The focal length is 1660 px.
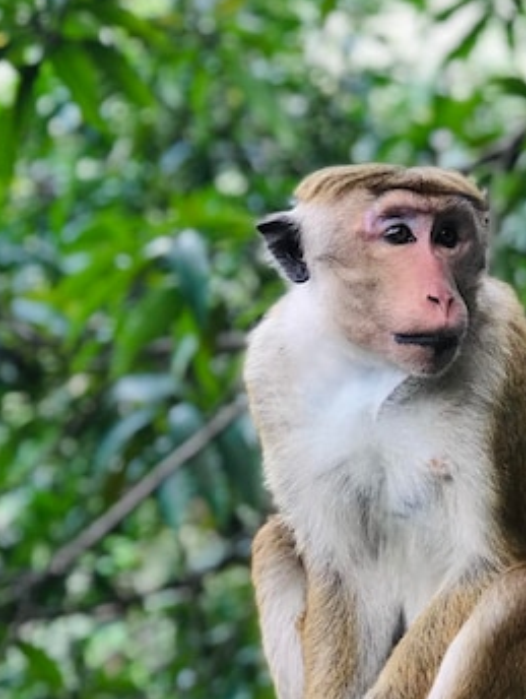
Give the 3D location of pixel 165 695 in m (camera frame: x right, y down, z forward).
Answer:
(-0.30, 1.06, 5.07)

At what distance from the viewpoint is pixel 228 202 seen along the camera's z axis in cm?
455

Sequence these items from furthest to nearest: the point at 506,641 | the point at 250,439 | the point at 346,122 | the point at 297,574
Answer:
the point at 346,122
the point at 250,439
the point at 297,574
the point at 506,641

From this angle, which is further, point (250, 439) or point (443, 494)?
point (250, 439)

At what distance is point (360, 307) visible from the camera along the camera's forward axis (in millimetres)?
2738

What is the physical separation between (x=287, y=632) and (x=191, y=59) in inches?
79.2

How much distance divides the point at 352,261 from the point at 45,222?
103 inches

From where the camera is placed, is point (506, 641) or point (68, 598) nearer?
point (506, 641)

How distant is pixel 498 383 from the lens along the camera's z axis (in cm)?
265

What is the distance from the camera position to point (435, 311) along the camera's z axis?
2.55m

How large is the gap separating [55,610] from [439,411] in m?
2.11

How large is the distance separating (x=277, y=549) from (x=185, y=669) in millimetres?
2042

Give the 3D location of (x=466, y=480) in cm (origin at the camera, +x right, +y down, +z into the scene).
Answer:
(32, 21, 264)

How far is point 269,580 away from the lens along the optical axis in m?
3.03

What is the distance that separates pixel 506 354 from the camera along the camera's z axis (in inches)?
105

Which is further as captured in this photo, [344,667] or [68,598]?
[68,598]

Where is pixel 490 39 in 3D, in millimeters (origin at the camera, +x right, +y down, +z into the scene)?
(1082, -1472, 7948)

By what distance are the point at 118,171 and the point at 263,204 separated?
0.62 meters

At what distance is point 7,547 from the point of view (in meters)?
4.72

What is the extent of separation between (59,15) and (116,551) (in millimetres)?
2475

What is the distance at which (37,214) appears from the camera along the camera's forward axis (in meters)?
5.17

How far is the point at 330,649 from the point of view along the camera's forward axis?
2809 millimetres

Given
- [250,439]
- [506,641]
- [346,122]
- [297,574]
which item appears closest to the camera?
[506,641]
